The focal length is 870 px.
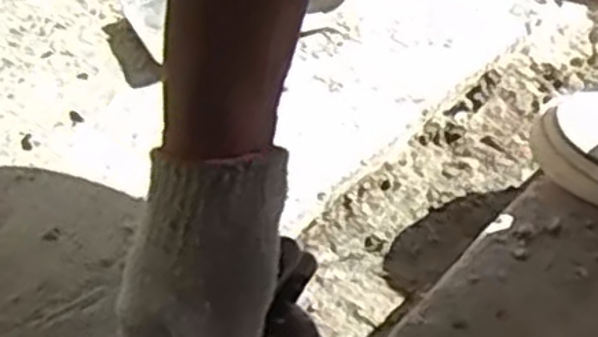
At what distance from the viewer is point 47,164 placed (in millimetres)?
578

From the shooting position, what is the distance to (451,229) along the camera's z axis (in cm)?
63.4

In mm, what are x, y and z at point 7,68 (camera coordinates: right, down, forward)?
(-214, -74, 627)

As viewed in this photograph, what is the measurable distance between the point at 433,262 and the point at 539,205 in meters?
0.078

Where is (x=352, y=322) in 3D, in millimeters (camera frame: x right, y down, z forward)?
(34, 101, 573)

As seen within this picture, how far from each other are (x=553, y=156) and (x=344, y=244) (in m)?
0.151

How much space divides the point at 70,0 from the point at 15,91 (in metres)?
0.101

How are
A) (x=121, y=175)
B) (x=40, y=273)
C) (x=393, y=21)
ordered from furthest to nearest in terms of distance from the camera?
(x=393, y=21) → (x=121, y=175) → (x=40, y=273)

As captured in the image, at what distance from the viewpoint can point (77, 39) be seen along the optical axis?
65.6cm

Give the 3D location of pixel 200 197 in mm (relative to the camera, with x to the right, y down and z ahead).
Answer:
(-39, 11, 336)

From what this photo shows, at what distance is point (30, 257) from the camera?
1.718 ft

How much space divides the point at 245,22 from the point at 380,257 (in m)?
0.299

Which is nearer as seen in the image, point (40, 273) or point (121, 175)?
point (40, 273)

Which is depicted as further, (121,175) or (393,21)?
(393,21)

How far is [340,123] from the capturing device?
25.05 inches

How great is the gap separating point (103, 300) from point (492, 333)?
0.761ft

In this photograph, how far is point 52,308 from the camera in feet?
1.659

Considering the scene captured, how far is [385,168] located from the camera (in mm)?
642

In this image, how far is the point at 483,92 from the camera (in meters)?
0.696

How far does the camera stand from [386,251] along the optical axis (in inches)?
24.21

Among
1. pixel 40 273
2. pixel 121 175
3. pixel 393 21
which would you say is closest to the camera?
pixel 40 273

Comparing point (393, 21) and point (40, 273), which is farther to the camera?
point (393, 21)

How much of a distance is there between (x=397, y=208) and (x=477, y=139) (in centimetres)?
9.5
